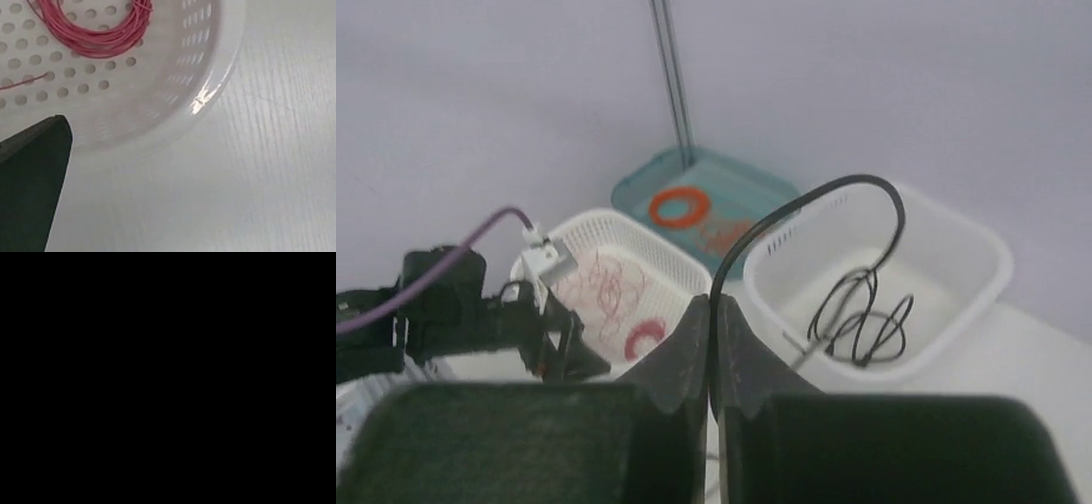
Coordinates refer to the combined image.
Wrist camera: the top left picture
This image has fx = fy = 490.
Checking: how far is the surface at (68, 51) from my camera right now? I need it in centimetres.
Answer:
29.0 cm
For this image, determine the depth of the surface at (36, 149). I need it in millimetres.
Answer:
128 mm
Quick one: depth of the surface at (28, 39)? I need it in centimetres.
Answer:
28.9 cm
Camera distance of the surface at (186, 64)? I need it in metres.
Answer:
0.252 m
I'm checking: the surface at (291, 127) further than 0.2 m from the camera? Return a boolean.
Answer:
true
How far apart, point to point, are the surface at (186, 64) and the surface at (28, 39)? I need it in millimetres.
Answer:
100 mm
